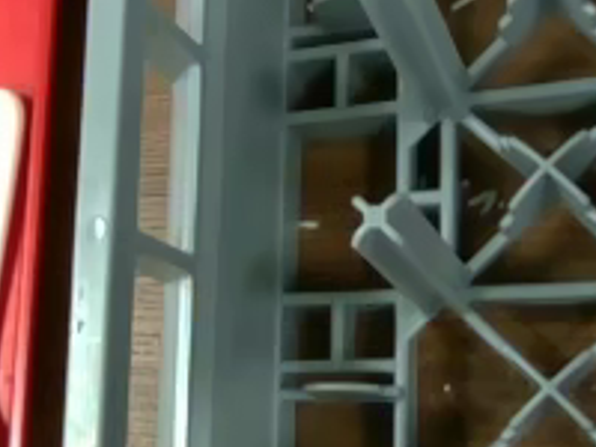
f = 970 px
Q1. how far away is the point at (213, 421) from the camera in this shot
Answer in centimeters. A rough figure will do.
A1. 23 centimeters

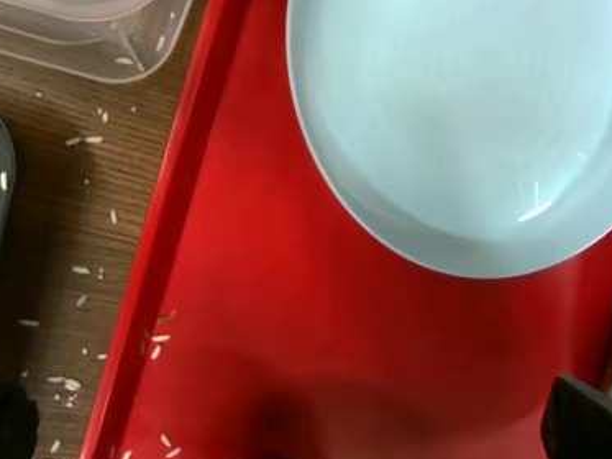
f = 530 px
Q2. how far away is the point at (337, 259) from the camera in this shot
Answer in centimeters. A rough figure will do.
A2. 23 centimeters

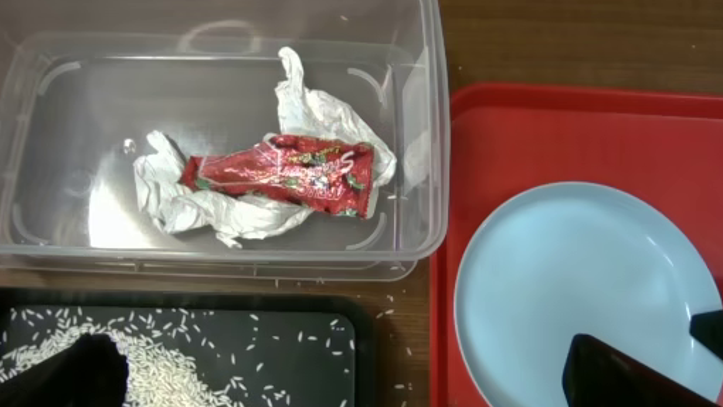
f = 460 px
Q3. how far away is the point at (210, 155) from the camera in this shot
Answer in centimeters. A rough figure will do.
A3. 35 centimeters

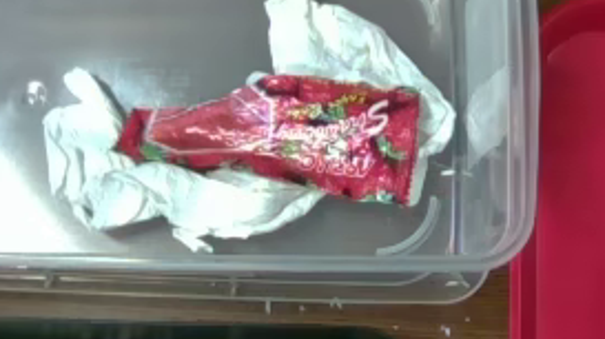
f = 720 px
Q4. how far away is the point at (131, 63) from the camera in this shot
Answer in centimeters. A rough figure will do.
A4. 37 centimeters

